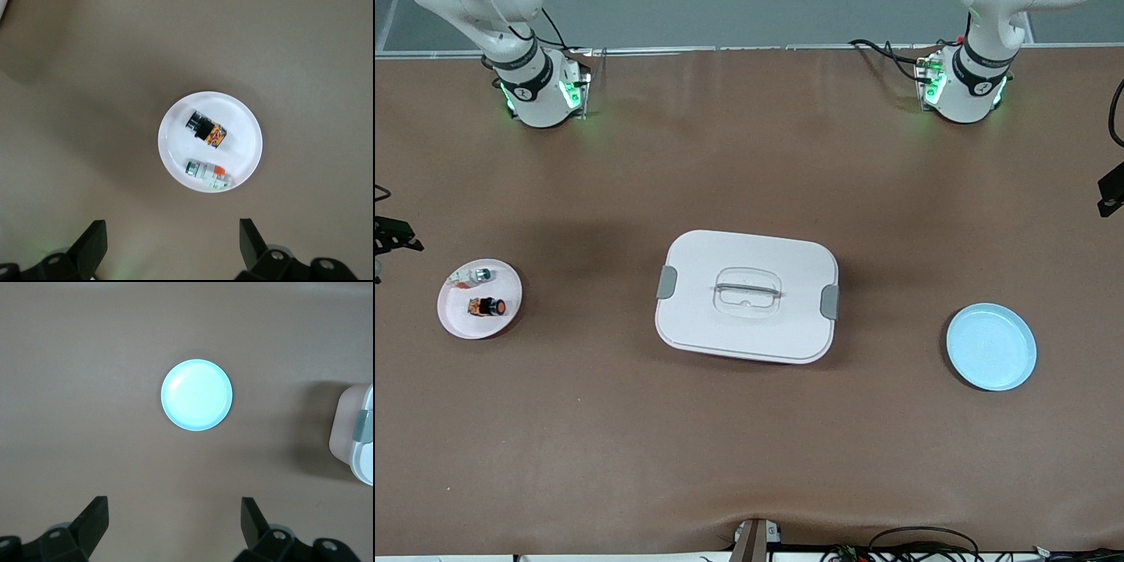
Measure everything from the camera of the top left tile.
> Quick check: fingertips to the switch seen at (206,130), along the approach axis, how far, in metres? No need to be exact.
0.22 metres
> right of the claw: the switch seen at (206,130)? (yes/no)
yes
